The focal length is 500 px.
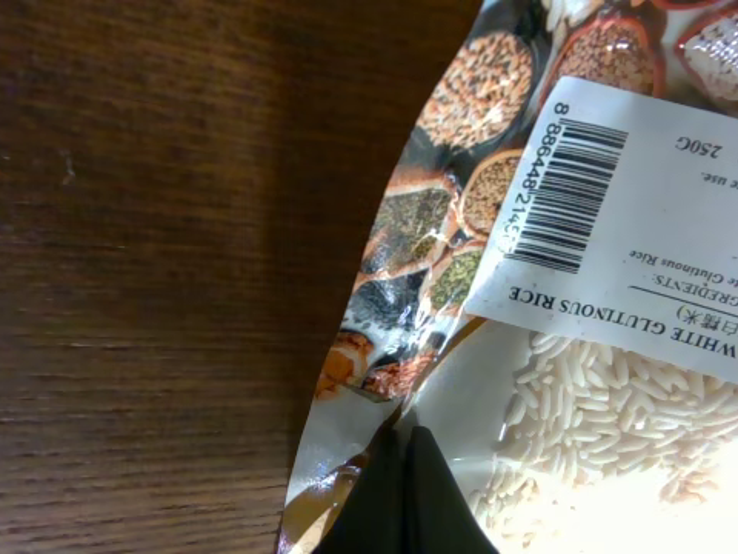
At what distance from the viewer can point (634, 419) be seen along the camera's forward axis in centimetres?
8.2

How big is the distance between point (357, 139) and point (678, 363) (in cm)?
6.4

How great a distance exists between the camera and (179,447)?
0.281 feet

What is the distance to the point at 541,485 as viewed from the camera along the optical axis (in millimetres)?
86

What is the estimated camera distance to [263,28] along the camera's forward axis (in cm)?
6.9

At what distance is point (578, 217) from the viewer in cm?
7.7

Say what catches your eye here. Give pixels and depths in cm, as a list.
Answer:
- white label (655, 230): 7.7 cm

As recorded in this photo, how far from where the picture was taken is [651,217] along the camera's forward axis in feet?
0.251

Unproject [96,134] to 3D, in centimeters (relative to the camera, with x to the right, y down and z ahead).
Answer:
(-3.6, -1.9, 6.9)

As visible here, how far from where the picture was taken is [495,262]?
8.0 centimetres

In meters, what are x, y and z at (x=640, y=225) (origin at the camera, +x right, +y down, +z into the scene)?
(0.044, -0.008, 0.077)

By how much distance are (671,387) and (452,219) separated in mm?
47

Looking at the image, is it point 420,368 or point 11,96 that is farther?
point 420,368

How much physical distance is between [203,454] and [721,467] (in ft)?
0.301

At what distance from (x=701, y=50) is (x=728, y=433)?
6.4 centimetres

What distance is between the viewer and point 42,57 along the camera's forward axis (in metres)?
0.065
